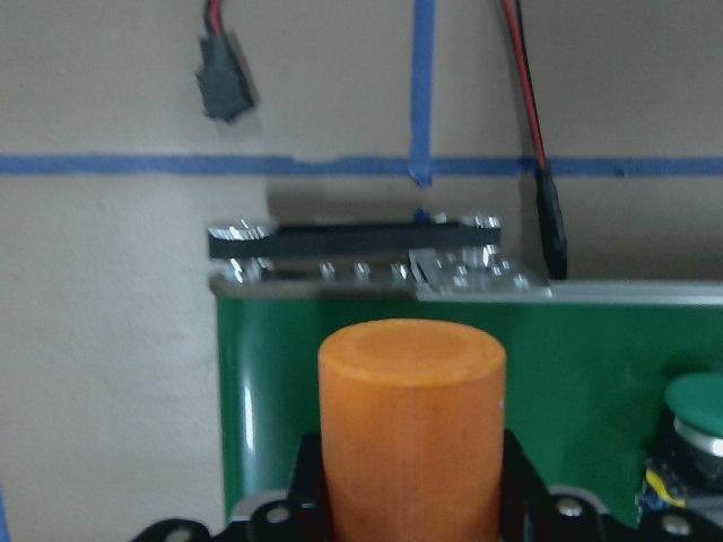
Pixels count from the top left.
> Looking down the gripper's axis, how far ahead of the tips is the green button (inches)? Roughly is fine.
2
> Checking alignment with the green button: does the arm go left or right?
right
